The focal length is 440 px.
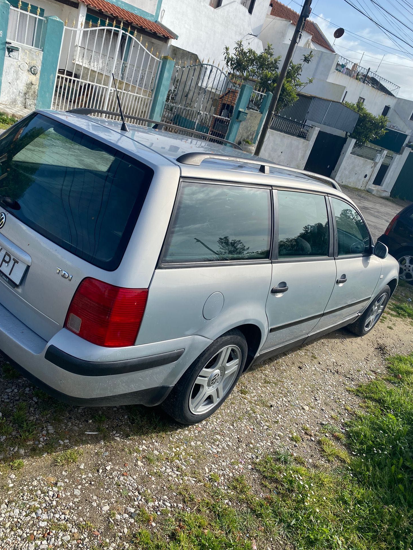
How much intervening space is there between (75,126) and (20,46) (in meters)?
8.53

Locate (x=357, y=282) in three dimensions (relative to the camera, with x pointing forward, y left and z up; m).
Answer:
(4.53, -1.54, -0.08)

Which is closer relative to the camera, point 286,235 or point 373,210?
point 286,235

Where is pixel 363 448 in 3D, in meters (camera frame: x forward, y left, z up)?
(3.46, -1.21, -1.34)

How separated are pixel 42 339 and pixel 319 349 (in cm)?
349

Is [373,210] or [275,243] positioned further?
[373,210]

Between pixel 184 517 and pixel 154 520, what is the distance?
0.17 meters

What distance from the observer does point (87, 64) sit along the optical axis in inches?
565

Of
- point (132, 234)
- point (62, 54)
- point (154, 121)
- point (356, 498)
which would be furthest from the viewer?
point (62, 54)

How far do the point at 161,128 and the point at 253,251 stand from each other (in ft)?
8.57

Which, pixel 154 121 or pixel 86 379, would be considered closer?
pixel 86 379

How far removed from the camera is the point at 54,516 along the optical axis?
214 centimetres

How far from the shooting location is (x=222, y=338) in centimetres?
284

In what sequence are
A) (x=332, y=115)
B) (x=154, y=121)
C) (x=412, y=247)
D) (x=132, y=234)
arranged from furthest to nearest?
(x=332, y=115), (x=412, y=247), (x=154, y=121), (x=132, y=234)

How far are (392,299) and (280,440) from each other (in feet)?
17.4

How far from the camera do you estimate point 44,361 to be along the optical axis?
225cm

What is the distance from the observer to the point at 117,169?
93.3 inches

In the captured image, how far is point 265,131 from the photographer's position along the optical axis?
13195 mm

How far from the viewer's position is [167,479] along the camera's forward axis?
2.60 metres

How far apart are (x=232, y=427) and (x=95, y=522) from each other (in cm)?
129

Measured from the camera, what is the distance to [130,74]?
52.9ft

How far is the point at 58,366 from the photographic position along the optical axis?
7.25ft

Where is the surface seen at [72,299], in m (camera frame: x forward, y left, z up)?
(2.20, 0.66, -0.12)
